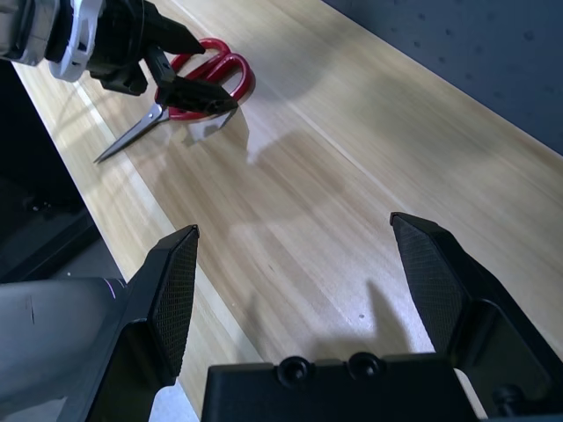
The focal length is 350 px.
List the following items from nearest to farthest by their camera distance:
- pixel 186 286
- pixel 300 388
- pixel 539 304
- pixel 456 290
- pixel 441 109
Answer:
pixel 300 388 < pixel 456 290 < pixel 186 286 < pixel 539 304 < pixel 441 109

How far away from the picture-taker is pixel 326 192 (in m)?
0.251

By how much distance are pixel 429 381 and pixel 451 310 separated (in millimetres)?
32

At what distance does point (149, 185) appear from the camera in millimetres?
291

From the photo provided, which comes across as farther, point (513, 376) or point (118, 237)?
point (118, 237)

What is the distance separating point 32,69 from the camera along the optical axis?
378 mm

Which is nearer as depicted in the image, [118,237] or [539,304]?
[539,304]

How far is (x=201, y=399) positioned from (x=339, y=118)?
0.224 meters

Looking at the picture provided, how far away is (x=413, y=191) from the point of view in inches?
9.32

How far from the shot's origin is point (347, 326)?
0.714 ft

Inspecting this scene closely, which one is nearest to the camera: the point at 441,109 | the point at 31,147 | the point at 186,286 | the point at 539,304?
the point at 186,286

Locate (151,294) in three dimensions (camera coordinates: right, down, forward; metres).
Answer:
(-0.031, 0.021, 0.086)

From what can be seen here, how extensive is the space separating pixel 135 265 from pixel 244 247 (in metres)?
0.090

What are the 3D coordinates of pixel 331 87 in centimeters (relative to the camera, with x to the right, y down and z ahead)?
(4.4, -10.2, 28.1)

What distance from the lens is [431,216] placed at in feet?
0.748

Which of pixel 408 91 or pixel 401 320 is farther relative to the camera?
pixel 408 91

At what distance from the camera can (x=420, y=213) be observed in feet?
0.755

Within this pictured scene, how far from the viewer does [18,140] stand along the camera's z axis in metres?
0.710

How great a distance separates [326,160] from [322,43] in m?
0.115

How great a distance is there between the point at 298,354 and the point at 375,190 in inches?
4.80

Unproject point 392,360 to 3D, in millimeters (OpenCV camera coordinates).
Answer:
(22, 28, 65)

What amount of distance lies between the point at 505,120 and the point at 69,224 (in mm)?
938

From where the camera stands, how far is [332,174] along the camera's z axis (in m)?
0.255
